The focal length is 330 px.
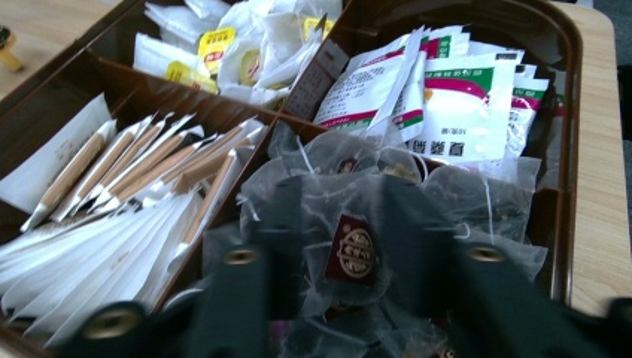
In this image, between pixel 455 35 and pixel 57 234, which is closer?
pixel 57 234

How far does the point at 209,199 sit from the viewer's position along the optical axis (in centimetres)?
13.7

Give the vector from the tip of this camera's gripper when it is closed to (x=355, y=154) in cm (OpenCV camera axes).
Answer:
(0.9, -1.7, 2.9)

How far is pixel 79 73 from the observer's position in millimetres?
182

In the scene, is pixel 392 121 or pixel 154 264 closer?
pixel 154 264

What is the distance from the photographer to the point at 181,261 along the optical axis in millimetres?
128

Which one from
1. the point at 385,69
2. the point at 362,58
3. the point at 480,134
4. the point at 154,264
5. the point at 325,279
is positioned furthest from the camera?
the point at 362,58

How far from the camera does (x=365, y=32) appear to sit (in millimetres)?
238

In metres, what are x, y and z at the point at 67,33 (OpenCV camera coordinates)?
(-0.222, -0.130, 0.288)

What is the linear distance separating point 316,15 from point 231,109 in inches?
4.12

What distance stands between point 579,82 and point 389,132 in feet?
0.31

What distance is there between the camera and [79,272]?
0.428 feet

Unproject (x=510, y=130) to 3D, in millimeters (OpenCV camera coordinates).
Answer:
(99, -24, 164)

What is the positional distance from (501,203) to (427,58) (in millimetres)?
100

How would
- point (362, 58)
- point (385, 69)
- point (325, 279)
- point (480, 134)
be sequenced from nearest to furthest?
point (325, 279) < point (480, 134) < point (385, 69) < point (362, 58)

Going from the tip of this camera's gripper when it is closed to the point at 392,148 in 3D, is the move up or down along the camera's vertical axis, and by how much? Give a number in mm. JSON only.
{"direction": "up", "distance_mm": 19}

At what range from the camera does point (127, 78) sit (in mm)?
185

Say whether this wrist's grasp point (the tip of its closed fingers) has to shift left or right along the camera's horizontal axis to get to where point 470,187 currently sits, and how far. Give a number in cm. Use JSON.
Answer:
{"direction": "right", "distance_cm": 5.3}

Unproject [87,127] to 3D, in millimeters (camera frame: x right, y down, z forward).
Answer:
(-125, -28, 176)

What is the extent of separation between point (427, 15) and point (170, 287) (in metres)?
0.22

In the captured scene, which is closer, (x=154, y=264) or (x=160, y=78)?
(x=154, y=264)

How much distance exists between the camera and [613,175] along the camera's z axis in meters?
0.19

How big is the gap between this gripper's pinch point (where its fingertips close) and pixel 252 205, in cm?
3.9

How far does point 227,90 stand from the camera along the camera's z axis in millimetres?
173

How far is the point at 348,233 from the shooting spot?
0.312 feet

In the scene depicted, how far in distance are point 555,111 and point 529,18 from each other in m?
0.06

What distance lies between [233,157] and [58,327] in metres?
0.09
